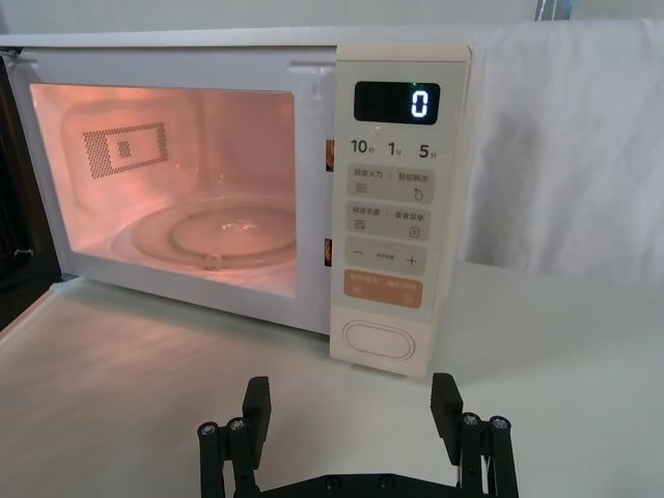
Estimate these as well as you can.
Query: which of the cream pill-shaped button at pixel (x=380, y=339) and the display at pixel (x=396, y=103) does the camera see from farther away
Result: the cream pill-shaped button
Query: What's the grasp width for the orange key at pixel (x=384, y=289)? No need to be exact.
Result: 2 cm
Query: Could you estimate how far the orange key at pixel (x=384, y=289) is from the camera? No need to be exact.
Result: 31 cm
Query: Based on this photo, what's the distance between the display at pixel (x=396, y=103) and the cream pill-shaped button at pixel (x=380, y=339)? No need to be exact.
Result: 18 cm
